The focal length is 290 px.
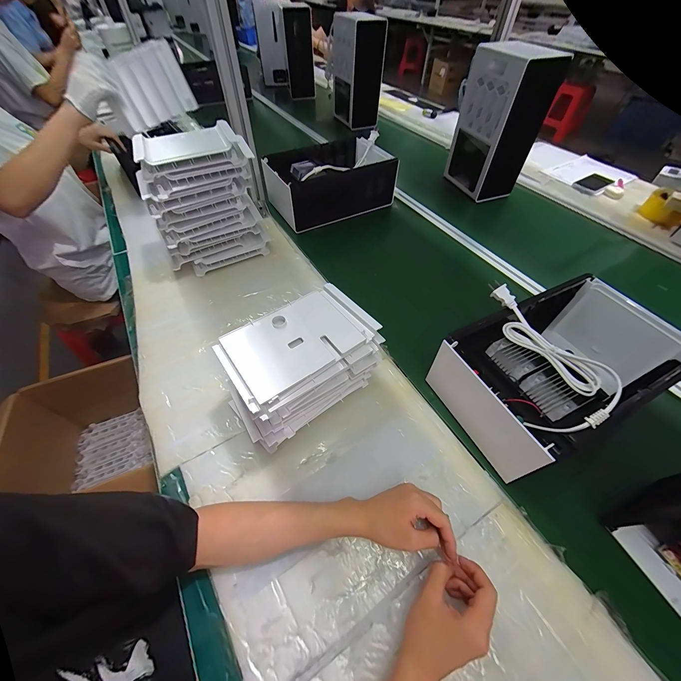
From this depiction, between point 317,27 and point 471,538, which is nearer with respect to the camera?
point 471,538

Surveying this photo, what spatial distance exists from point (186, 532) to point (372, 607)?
0.24m

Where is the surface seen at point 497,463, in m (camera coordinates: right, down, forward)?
(0.244, 0.191, 0.447)

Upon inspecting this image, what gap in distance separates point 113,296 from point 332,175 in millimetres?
898

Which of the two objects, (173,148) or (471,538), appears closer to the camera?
(471,538)

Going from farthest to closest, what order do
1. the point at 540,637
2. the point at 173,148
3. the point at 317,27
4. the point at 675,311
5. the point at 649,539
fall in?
the point at 317,27 > the point at 675,311 > the point at 173,148 > the point at 649,539 > the point at 540,637

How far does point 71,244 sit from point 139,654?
43.02 inches

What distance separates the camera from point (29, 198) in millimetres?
658

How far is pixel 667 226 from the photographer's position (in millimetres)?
857

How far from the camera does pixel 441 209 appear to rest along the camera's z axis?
1107 mm

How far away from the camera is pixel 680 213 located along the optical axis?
32.68 inches

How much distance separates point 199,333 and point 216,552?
1.360ft

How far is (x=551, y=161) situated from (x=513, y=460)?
4.028 ft

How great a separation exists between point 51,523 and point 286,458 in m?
0.27

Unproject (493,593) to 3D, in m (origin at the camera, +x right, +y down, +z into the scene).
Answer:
(0.162, 0.268, 0.306)

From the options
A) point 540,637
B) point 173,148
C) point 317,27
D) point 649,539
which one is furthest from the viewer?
point 317,27

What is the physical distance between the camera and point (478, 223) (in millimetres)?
1024

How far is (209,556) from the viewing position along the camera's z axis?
345 millimetres

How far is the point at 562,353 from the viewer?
1.391 feet

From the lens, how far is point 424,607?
31.5cm

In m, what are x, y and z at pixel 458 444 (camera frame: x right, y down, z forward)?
(0.189, 0.168, 0.464)

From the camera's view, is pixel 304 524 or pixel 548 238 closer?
pixel 304 524

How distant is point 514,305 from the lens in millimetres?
472
